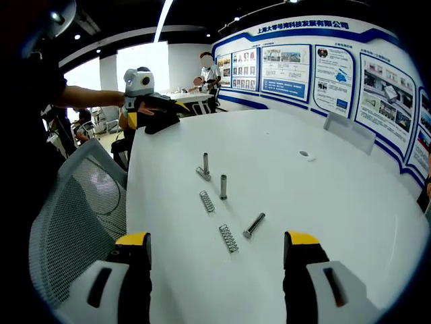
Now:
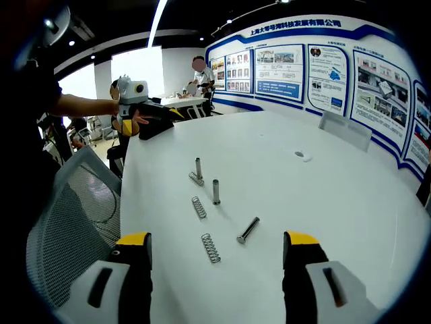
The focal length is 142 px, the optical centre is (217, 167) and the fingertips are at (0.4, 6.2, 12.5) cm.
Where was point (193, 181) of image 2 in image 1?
[200, 176]
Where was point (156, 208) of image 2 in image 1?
[163, 202]
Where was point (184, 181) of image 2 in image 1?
[191, 175]
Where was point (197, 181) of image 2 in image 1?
[204, 176]
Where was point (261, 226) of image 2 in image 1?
[267, 221]
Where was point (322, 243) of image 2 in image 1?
[322, 243]
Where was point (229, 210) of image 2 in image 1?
[236, 205]
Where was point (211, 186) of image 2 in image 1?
[219, 181]
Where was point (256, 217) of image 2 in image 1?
[262, 213]
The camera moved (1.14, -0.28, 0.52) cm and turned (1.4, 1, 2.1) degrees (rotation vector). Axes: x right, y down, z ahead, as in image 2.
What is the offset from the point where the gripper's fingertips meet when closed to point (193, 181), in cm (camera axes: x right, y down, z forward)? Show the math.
Match in image 1: (200, 176)
Lens distortion: small
With the camera's turn undone = (200, 176) rotated by (-1.4, -1, -2.1) degrees = (198, 180)
Parallax in x = 198 - 193 = 5 px, too small to triangulate
Depth: about 36.1 cm
Right of the camera: about -6.3 cm
Down from the camera: about 3.8 cm
Offset = (right, down, depth) - fingertips = (-6.3, 3.8, 36.1) - (0.4, 6.2, 12.5) = (-6.7, -2.4, 23.6) cm
Between the fingers? no
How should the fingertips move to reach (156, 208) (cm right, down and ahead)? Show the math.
Match in image 1: (163, 202)
Lens distortion: small
With the camera's turn undone = (163, 202) rotated by (-1.4, -1, -2.1) degrees = (161, 208)
Parallax in x = 161 - 156 = 5 px, too small to triangulate
Depth: about 28.2 cm
Right of the camera: about -13.4 cm
Down from the camera: about 9.1 cm
Offset = (right, down, depth) - fingertips = (-13.4, 9.1, 28.2) - (0.4, 6.2, 12.5) = (-13.8, 2.9, 15.7) cm
Between the fingers? no
